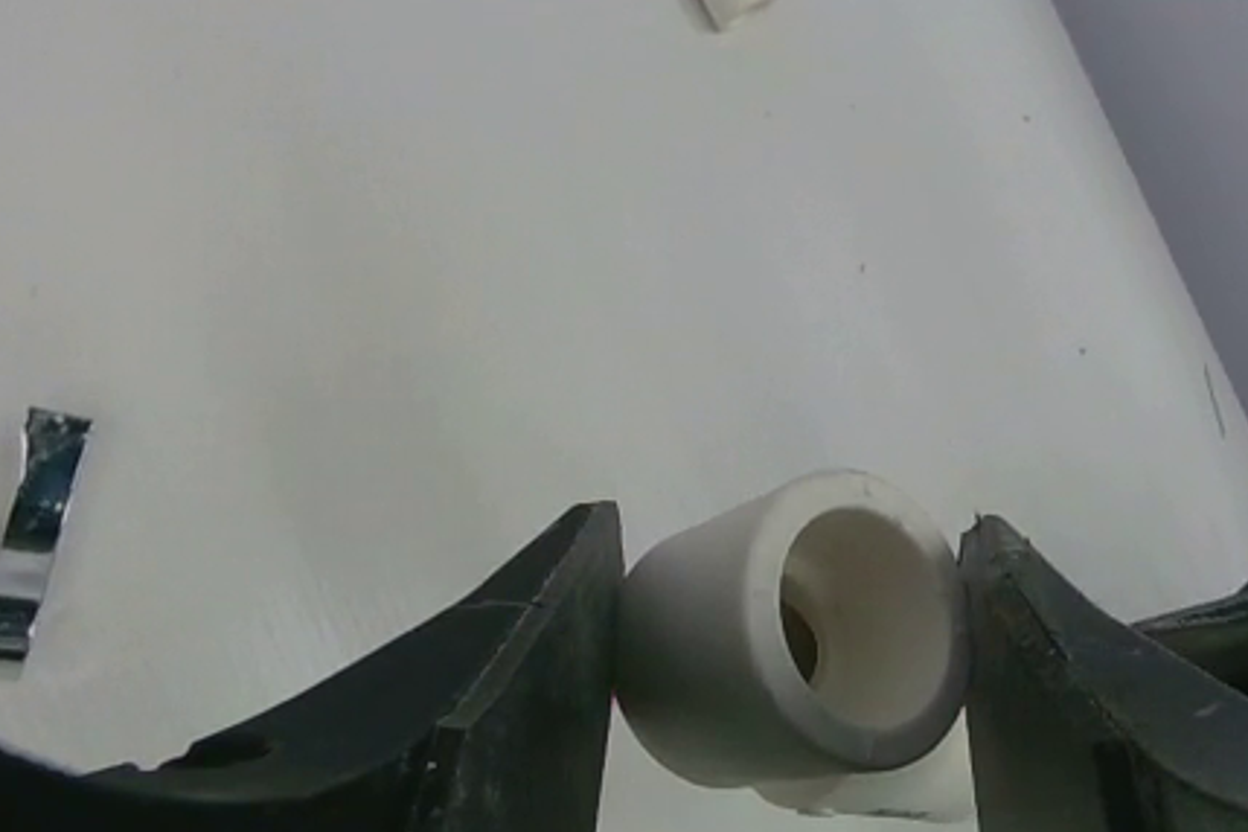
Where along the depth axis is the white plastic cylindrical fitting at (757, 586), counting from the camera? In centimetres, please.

Roughly 11.9 centimetres from the viewpoint.

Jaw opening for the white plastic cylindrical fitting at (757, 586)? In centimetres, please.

Close to 4.0 centimetres.

